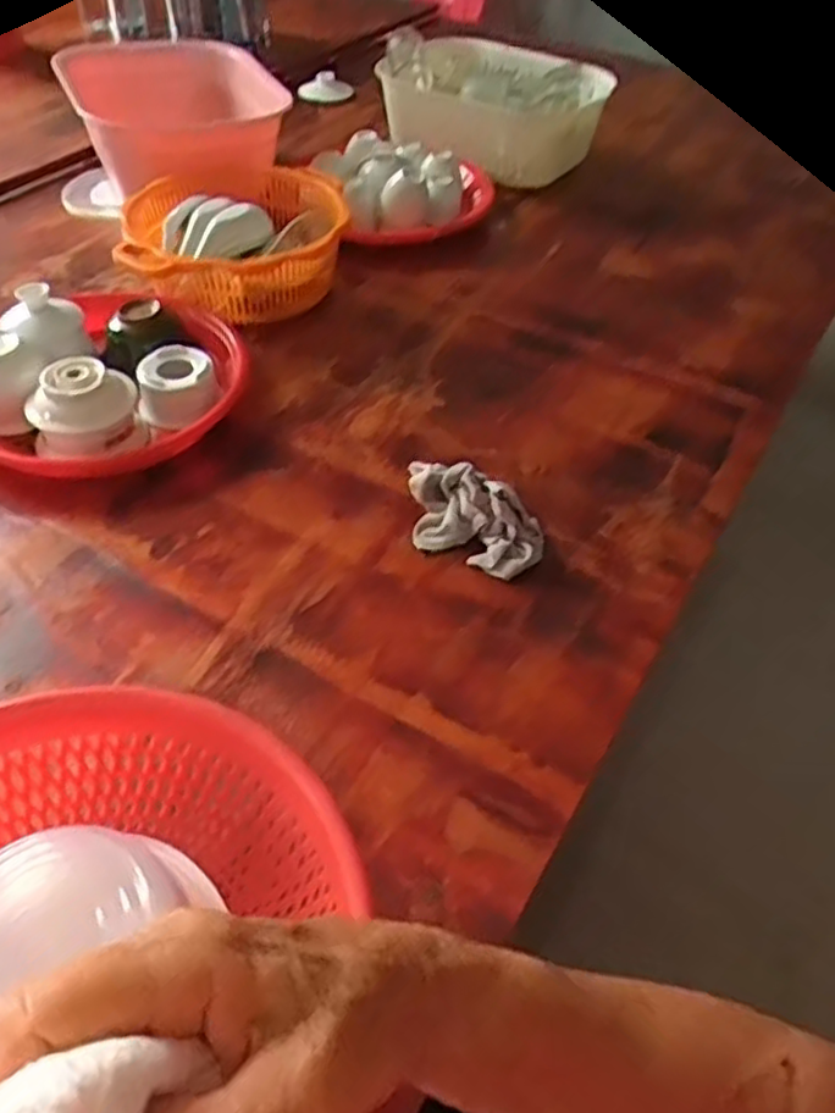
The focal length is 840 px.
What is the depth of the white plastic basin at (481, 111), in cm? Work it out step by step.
Opposite edges: (375, 74), (597, 128)
True size ≈ 28.7 cm
Apparent size = sqrt((597 - 375)^2 + (128 - 74)^2) = 228 px
Distance = focal length * true size / apparent size = 840 * 28.7 / 228 = 105.7 cm
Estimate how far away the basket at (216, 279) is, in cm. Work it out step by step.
Opposite edges: (112, 257), (345, 232)
True size ≈ 23.1 cm
Apparent size = sqrt((345 - 112)^2 + (257 - 232)^2) = 234 px
Distance = focal length * true size / apparent size = 840 * 23.1 / 234 = 82.9 cm
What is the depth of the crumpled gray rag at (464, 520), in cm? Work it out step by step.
Opposite edges: (409, 493), (544, 542)
True size ≈ 10.6 cm
Apparent size = sqrt((544 - 409)^2 + (542 - 493)^2) = 144 px
Distance = focal length * true size / apparent size = 840 * 10.6 / 144 = 61.8 cm
